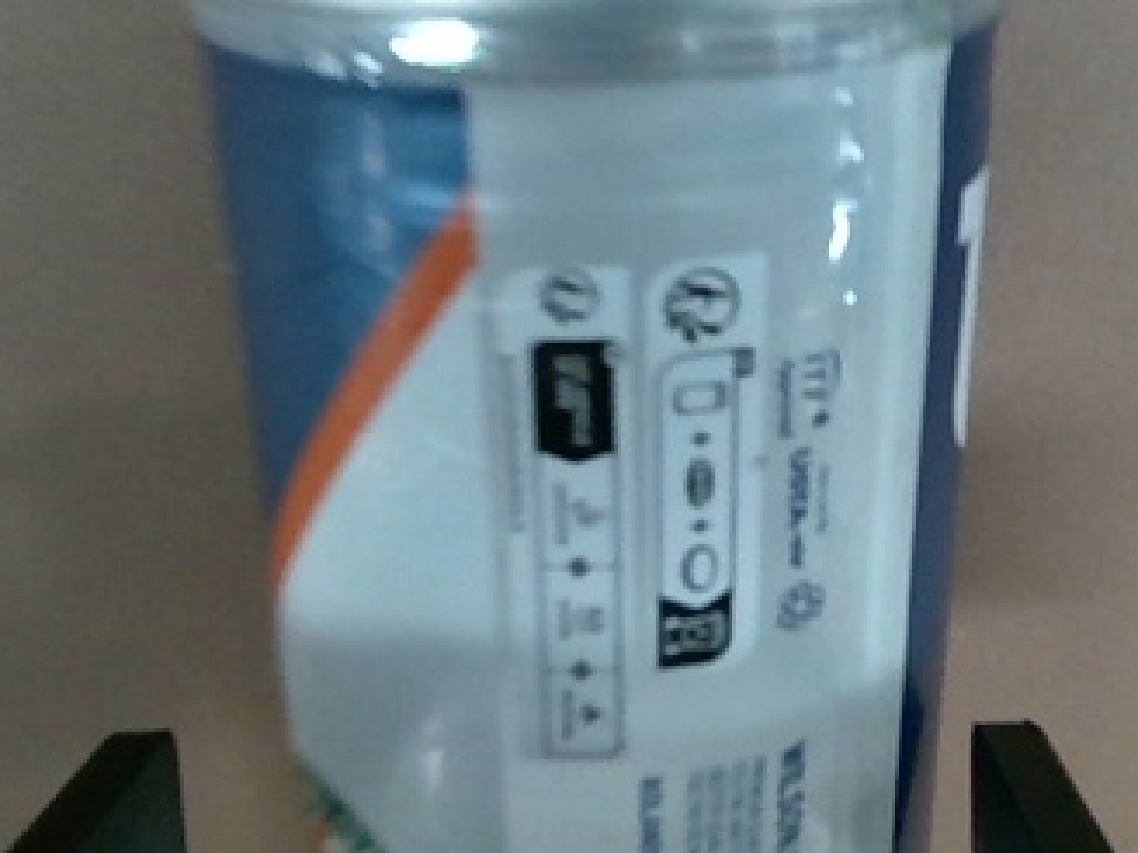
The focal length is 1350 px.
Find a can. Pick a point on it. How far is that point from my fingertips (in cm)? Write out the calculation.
Where the fingertips would meet: pixel (578, 747), depth ≈ 16.4 cm
Can: pixel (608, 182), depth ≈ 9.8 cm
Forward = object depth - fingertip depth = 9.8 - 16.4 = -6.6 cm
Right of the fingertips ≈ 0.7 cm
Down from the fingertips ≈ -6.5 cm
Straight-line distance = sqrt(forward^2 + right^2 + down^2) = sqrt((-6.6)^2 + 0.7^2 + (-6.5)^2) = 9.3 cm
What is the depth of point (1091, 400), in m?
0.18
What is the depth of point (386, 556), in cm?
11.3
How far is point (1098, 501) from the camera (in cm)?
19.0
